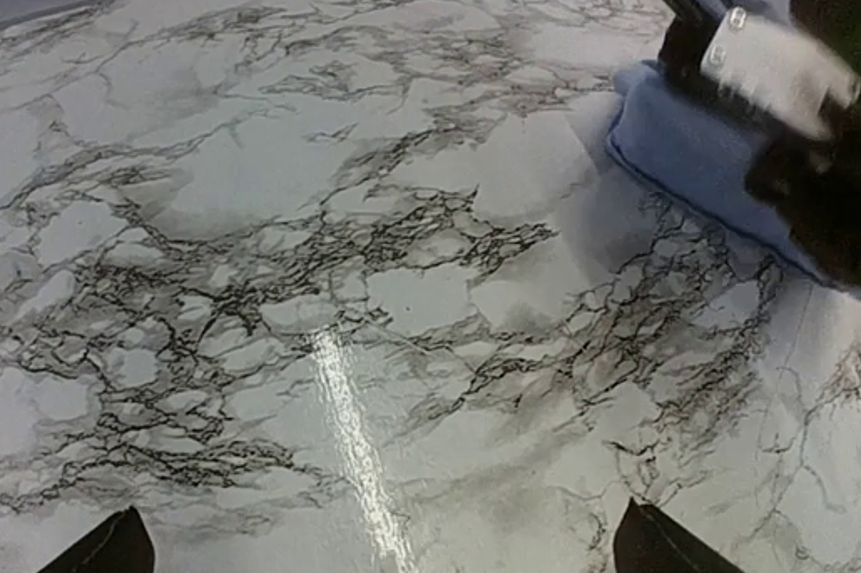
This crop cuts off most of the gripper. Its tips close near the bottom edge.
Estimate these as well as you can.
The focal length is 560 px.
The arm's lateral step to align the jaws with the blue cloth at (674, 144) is 17.9 cm to the right.
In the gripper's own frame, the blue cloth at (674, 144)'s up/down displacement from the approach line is 2.1 cm up.
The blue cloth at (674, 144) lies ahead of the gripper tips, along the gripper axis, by 24.7 cm.
